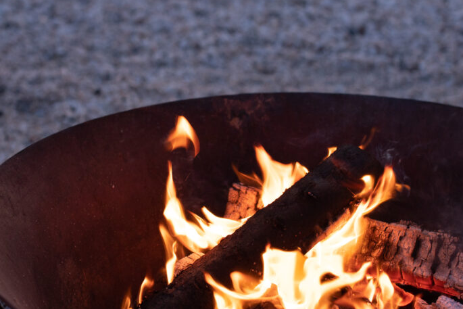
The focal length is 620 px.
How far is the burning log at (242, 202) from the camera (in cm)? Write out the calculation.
Opposite edges: (239, 183), (239, 220)
Actual span ≈ 12.7 cm
Span in pixels = 220 − 183 = 37 px
Distance from the camera = focal length × actual span / span in pixels = 620 × 12.7 / 37 = 212.8 cm
